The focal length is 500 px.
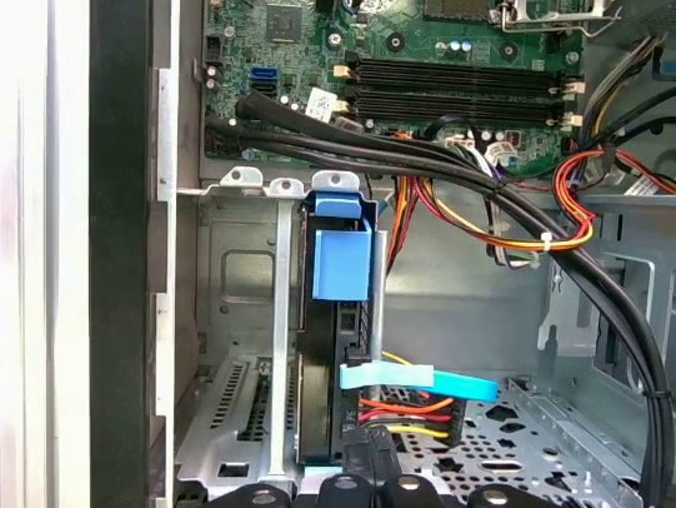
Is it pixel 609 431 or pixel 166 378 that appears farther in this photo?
pixel 609 431

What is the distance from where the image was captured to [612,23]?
29.7cm

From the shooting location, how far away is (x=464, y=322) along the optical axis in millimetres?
358

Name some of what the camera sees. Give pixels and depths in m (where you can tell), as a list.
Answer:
- pale blue ribbon cable (420, 382)
- disk (335, 313): 0.193 m

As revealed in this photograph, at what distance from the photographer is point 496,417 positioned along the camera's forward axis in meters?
0.309

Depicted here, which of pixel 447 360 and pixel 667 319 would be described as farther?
pixel 447 360

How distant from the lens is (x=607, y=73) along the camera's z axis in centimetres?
33.4

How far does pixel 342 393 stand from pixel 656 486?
0.152 m

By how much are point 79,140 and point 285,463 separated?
0.467 feet

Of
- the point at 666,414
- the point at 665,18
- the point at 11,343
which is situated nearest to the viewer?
the point at 11,343

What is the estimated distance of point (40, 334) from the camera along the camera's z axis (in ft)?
0.539

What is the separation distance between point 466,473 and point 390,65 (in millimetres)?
239

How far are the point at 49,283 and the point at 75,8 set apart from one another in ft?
0.293

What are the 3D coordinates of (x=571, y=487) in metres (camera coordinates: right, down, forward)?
(0.111, 0.111, 0.235)

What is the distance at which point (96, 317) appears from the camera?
166 millimetres

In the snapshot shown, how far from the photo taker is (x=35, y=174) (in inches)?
6.25

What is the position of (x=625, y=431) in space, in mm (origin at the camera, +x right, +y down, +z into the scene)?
(160, 98, 274)

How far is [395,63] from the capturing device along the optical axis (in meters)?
0.311
